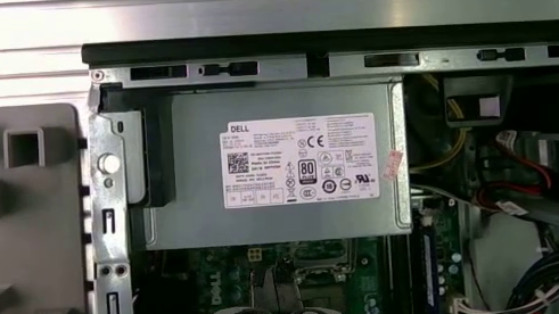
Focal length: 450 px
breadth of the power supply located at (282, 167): 7.7 centimeters.
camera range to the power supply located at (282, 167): 22.4 centimeters.
